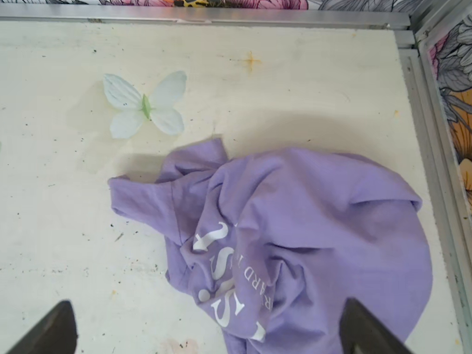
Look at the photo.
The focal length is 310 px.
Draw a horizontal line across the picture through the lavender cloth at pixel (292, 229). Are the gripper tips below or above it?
below
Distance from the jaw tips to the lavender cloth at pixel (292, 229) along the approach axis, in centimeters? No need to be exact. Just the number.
14
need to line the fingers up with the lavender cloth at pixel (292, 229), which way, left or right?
right
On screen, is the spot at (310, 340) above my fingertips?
no
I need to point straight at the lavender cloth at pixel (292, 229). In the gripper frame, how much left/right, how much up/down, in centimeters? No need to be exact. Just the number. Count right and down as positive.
7, 10
